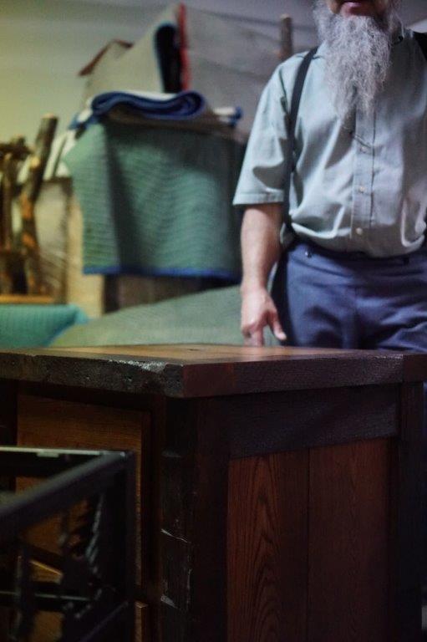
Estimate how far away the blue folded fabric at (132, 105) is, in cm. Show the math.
Endpoints: (73, 118), (206, 105)
Physical size ~ 36.4 cm
Size in pixels = sqrt((206 - 73)**2 + (118 - 105)**2) = 134 px
Focal length ~ 740 px
Distance = focal length * physical size / size in pixels = 740 * 36.4 / 134 = 201.0 cm
